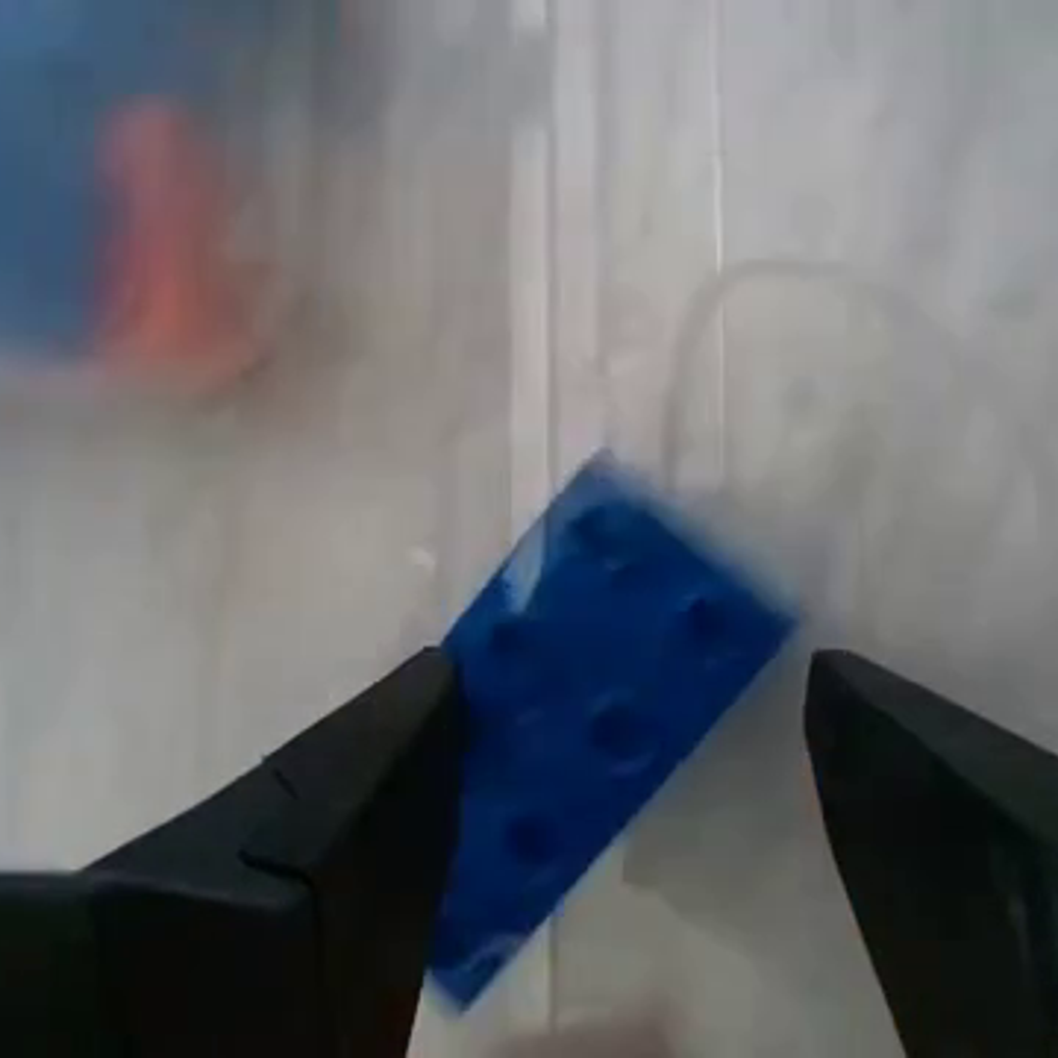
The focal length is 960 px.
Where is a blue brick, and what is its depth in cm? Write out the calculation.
Location: (603, 715)
Edges: (445, 654), (633, 818)
Apparent size = √((633 − 445)² + (818 − 654)²) = 249 px
Actual size ≈ 2.8 cm
Distance = focal length × actual size ÷ apparent size = 960 × 2.8 ÷ 249 = 10.8 cm
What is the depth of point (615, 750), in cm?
10.6
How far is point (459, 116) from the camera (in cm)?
14.0
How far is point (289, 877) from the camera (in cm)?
6.0
